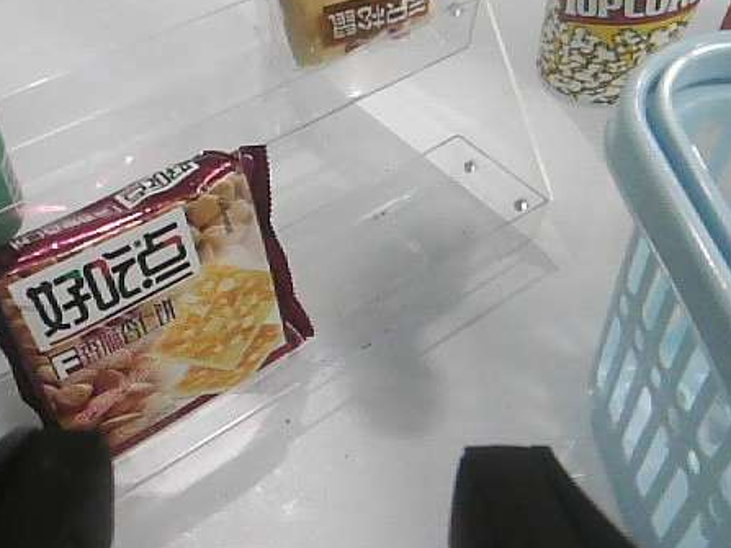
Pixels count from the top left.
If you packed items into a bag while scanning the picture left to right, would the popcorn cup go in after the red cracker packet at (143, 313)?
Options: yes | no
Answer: yes
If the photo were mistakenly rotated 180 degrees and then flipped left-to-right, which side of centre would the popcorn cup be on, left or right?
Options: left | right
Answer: right
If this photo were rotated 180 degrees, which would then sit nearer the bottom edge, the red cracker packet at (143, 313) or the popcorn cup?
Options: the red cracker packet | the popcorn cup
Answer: the popcorn cup
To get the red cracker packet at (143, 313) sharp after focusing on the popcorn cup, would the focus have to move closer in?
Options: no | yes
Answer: yes
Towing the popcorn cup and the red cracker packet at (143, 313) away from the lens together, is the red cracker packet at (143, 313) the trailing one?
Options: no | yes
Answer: yes
